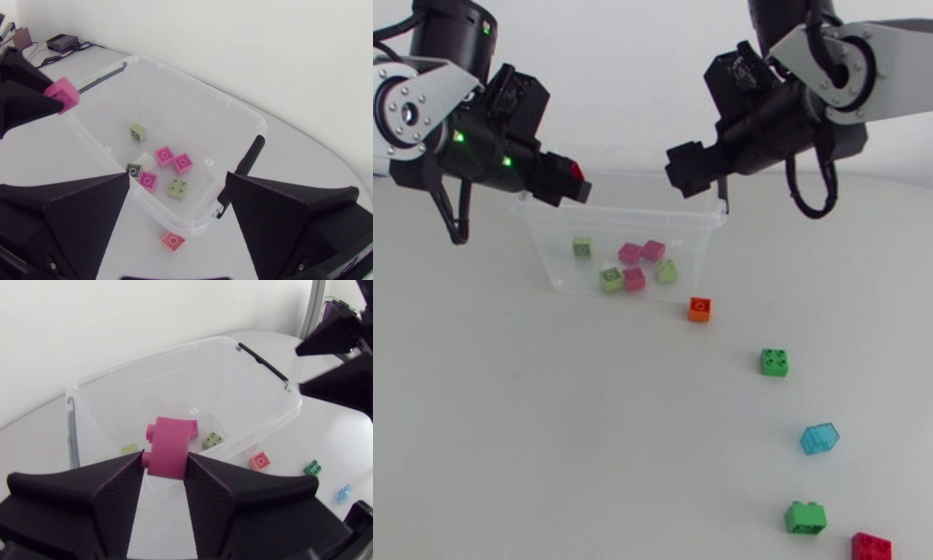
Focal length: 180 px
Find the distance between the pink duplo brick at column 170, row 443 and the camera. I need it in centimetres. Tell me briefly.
It's about 10.2 cm away.

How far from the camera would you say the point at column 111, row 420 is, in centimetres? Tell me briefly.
About 29.4 cm.

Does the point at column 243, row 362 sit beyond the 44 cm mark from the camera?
No.

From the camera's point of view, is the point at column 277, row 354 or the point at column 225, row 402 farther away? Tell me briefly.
Looks like the point at column 277, row 354.

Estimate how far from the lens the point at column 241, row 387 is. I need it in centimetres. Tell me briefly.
Looks like 30.6 cm.

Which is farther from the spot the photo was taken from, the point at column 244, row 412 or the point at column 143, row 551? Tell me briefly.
The point at column 244, row 412 is further away.

